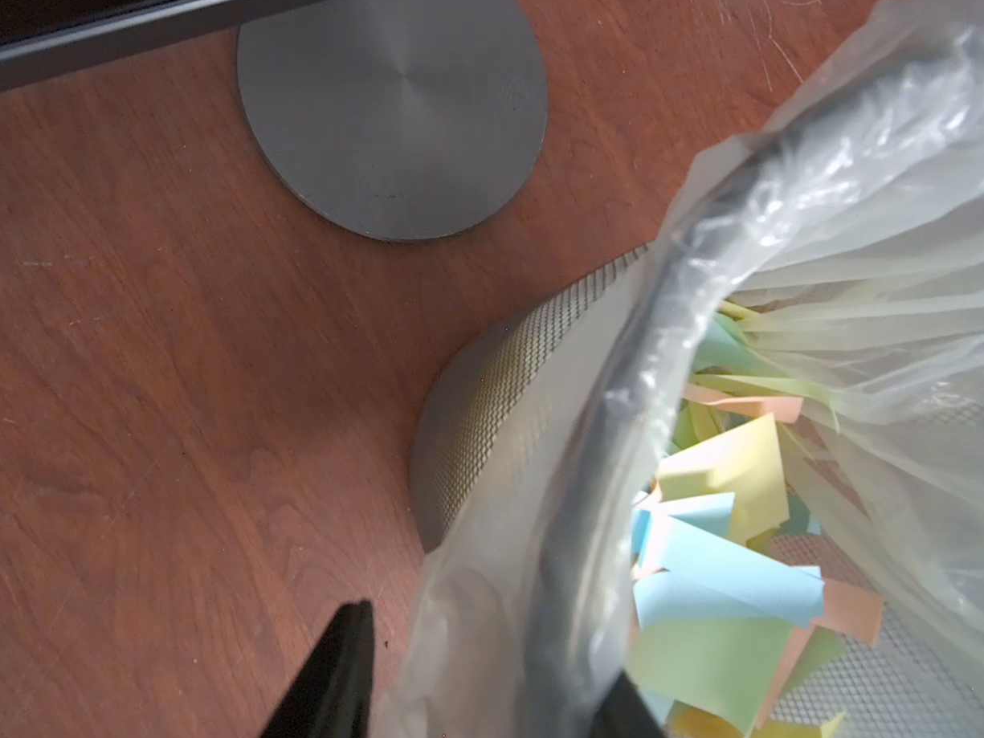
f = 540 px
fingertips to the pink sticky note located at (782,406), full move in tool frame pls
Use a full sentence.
You'd move 128 millimeters to the right, 45 millimeters down and 115 millimeters forward.

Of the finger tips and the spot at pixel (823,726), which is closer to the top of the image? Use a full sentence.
The finger tips are closer to the top edge than the spot at pixel (823,726).

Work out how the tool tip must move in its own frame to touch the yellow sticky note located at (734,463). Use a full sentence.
It's 103 millimeters to the right, 57 millimeters down and 96 millimeters forward.

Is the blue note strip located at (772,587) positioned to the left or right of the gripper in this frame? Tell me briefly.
Easy: right.

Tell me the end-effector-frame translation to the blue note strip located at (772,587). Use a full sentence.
The gripper should go 113 millimeters to the right, 90 millimeters down and 71 millimeters forward.

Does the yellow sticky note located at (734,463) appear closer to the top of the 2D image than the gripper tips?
Yes.

